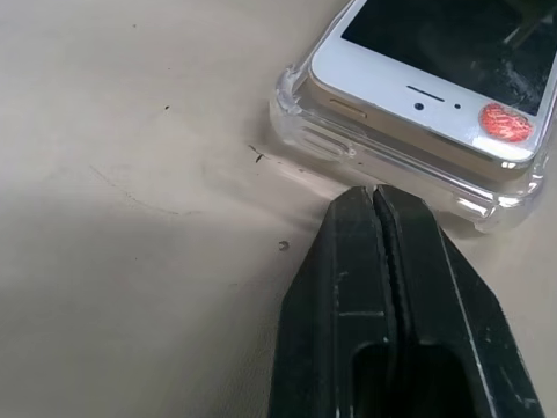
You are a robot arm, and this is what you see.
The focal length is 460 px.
The red round sticker seen at <500, 123> — how wide is it in reality? Say it as you would aloud.
Answer:
twelve millimetres
Tell me the distance between the white smartphone seen at <454, 42> and the red round sticker seen at <500, 123>. Say it as you would aloud.
Answer:
twenty-six millimetres
